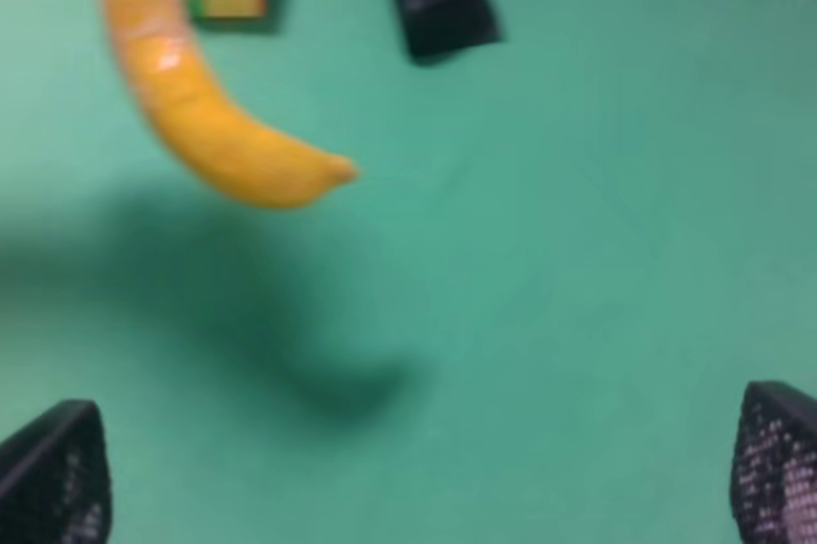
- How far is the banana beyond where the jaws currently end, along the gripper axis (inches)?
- roughly 8.8 in
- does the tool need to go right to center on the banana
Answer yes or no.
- no
